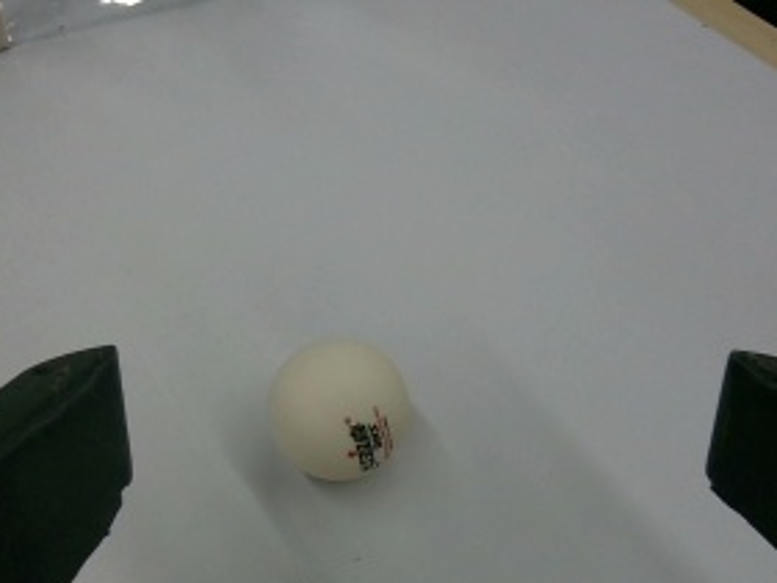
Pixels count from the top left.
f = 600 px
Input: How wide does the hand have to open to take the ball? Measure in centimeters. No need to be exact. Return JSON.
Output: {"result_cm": 4}
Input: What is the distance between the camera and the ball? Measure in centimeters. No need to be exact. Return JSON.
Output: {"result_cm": 15}
